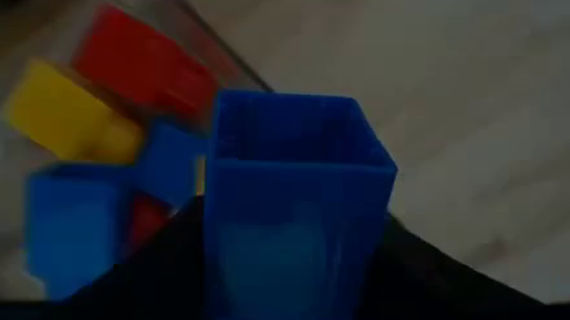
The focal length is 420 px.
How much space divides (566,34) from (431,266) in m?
0.211

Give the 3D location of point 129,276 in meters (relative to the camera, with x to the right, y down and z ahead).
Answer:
(-0.024, 0.018, 0.064)

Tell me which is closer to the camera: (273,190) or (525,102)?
(273,190)

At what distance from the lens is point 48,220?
148mm

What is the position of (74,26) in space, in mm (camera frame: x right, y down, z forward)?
(-105, -67, 199)

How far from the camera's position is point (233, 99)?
0.095 m

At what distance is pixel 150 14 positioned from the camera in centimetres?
20.3

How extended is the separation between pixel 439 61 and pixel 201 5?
124 mm

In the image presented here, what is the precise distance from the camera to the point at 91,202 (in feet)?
0.488

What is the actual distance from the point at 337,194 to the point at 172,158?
118 millimetres

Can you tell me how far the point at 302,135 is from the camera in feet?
0.331

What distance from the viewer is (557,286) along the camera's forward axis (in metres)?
0.250

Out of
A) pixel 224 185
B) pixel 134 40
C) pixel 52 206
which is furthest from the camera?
pixel 134 40

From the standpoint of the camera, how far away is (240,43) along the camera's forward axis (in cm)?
21.0

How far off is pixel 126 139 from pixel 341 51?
11.4 cm

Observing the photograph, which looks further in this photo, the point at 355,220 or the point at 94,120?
the point at 94,120

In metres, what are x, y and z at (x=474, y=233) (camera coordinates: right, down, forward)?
(0.101, 0.040, 0.240)

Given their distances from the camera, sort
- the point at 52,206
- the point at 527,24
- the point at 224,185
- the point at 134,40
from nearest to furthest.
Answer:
the point at 224,185 → the point at 52,206 → the point at 134,40 → the point at 527,24

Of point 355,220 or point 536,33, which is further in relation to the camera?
point 536,33

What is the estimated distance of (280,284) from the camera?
82 mm

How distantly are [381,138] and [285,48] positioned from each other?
2.69 inches

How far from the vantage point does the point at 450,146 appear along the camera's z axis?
23.0 cm

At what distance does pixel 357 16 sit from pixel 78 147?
5.81 inches
